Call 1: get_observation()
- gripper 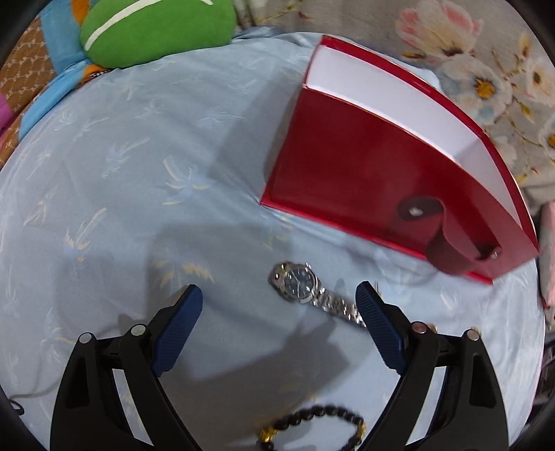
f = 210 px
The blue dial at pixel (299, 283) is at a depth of 12.6 cm.
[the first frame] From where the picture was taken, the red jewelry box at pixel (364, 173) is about 11.0 cm away.
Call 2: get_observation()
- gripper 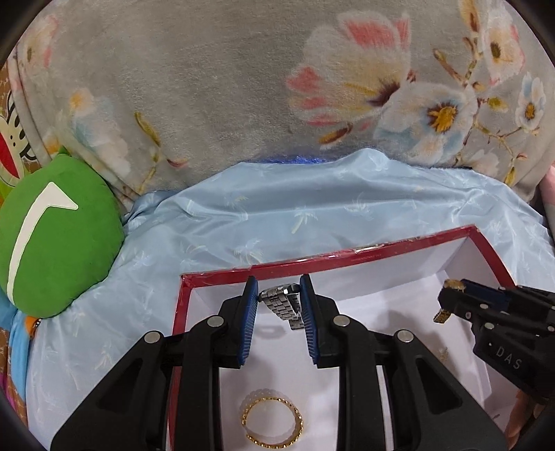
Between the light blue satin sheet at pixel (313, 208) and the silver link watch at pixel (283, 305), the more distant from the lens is the light blue satin sheet.
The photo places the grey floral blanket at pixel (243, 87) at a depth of 23.2 cm.
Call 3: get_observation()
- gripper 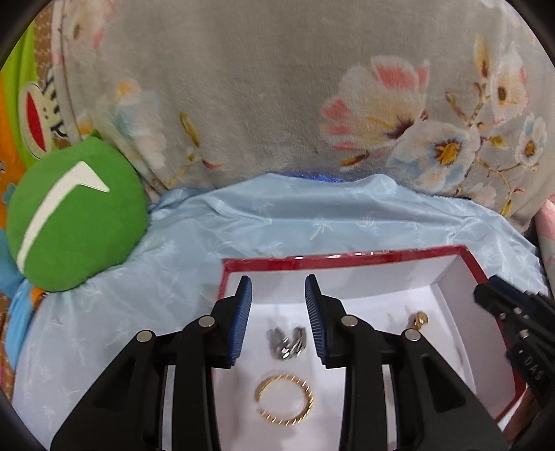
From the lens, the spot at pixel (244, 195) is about 36.3 cm away.
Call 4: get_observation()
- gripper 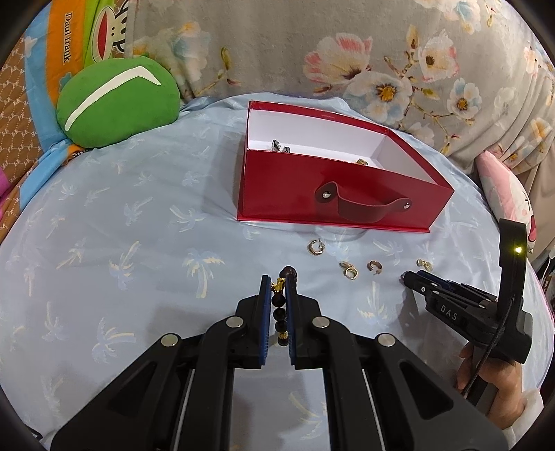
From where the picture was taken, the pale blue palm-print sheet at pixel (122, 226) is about 21.3 cm away.
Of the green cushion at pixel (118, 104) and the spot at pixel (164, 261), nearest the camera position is the spot at pixel (164, 261).
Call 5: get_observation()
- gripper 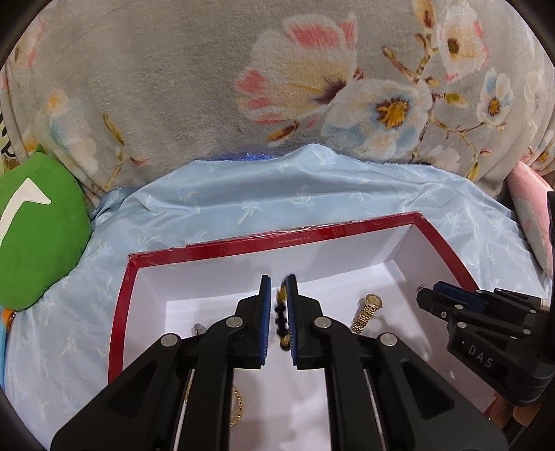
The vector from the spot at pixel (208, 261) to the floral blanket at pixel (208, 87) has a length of 23.7 cm.
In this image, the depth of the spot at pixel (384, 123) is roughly 31.0 cm.
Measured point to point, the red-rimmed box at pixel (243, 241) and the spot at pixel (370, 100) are 29.4 cm apart.
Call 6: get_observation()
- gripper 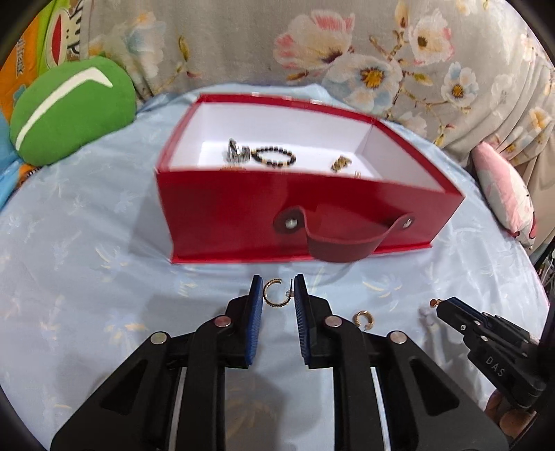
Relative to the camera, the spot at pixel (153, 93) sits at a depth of 41.4 cm.
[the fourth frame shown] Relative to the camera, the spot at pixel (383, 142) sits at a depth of 43.9 cm.
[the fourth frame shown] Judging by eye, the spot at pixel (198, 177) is 30.5 cm from the camera.
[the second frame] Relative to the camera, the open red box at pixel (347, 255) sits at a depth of 17.0 cm.
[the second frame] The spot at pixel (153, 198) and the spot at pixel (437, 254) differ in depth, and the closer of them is the spot at pixel (437, 254).
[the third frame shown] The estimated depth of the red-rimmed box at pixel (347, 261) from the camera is 21.6 cm.
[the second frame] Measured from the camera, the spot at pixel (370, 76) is 21.3 cm away.
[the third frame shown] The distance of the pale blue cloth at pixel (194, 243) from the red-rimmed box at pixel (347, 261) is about 23.3 cm.
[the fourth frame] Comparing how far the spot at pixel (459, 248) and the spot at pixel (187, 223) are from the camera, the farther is the spot at pixel (459, 248).
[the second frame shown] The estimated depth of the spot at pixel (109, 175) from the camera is 31.0 cm.
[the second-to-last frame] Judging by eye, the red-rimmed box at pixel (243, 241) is 18.8 cm from the camera.
